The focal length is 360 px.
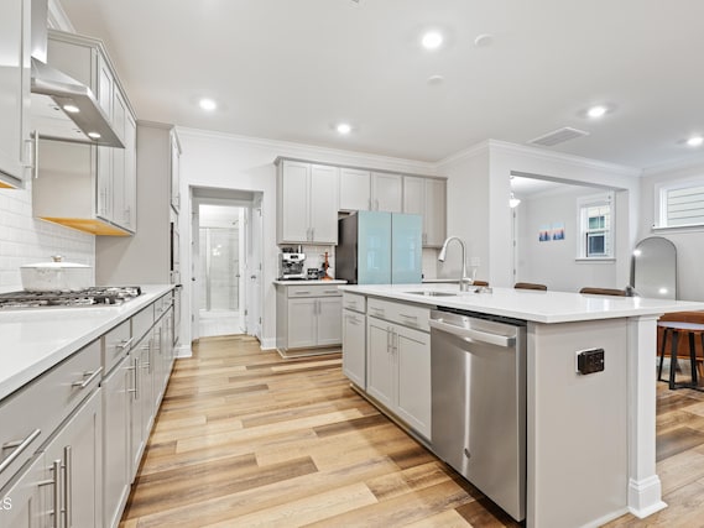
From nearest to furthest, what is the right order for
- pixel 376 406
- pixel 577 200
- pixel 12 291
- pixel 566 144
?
1. pixel 12 291
2. pixel 376 406
3. pixel 566 144
4. pixel 577 200

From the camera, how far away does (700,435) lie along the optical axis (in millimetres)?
2266

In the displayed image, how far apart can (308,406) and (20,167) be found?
2.28m

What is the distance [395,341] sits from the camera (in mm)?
2417

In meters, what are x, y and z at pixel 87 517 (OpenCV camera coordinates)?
(-0.78, 0.75, 1.09)

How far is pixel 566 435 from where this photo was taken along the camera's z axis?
1425mm

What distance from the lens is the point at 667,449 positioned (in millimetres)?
2109

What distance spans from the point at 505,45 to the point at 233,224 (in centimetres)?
667

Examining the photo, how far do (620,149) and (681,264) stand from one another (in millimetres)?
2264

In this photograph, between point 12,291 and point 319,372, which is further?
point 319,372

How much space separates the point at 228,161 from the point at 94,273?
2152 mm

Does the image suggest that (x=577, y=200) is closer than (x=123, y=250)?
No

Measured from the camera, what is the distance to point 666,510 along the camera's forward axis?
1565 millimetres

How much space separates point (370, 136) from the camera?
4.71 metres

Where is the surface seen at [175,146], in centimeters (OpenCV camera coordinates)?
(-187, -125, 389)

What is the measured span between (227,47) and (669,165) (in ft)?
22.1

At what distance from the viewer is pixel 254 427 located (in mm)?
2509

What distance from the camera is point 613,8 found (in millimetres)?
2267

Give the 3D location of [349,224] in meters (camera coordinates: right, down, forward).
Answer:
(-0.03, -0.54, 4.88)

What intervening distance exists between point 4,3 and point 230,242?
7.10 m

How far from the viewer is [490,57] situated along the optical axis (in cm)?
286

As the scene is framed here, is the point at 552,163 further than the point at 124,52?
Yes

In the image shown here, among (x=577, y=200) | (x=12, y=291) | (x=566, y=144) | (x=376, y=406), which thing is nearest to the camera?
(x=12, y=291)
